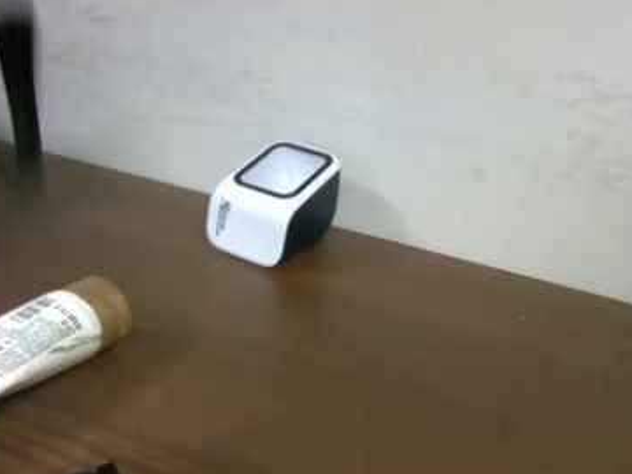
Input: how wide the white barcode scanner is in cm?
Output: Just about 11.7 cm.
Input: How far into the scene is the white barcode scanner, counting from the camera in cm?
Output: That's 52.6 cm.
